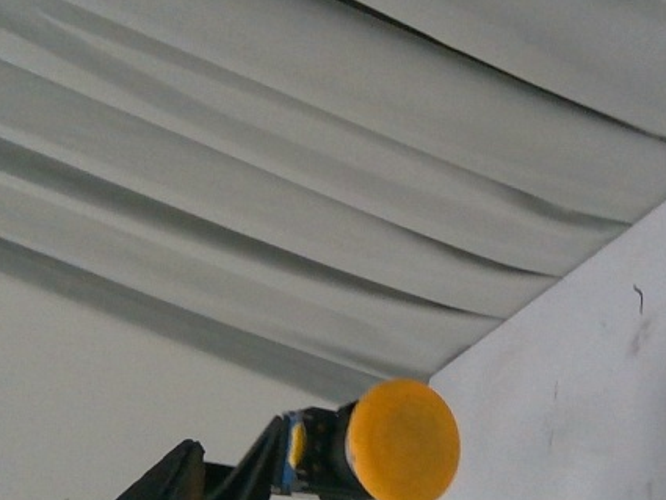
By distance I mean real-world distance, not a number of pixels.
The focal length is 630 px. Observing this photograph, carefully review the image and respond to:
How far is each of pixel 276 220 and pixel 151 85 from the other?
0.186 metres

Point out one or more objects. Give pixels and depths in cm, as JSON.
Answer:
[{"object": "yellow cap", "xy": [401, 444], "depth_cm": 18.9}]

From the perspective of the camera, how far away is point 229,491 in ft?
0.737

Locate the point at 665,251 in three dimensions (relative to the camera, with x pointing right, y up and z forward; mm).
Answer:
(270, -1, 487)

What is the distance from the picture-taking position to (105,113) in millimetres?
576

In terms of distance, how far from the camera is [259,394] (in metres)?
0.916

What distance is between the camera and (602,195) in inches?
20.42

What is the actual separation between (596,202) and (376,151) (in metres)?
0.195

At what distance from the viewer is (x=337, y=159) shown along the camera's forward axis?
1.809ft

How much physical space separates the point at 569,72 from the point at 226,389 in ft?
2.181

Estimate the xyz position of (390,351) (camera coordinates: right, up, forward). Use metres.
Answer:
(0.084, -0.148, 0.891)

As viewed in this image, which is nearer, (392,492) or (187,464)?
(187,464)

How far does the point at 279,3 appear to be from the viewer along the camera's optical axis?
0.435 metres

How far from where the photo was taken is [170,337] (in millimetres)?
916

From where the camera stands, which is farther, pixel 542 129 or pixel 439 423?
pixel 542 129

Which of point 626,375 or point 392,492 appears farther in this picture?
point 626,375

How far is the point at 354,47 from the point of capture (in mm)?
448

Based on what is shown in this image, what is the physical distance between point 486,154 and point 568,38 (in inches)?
4.81
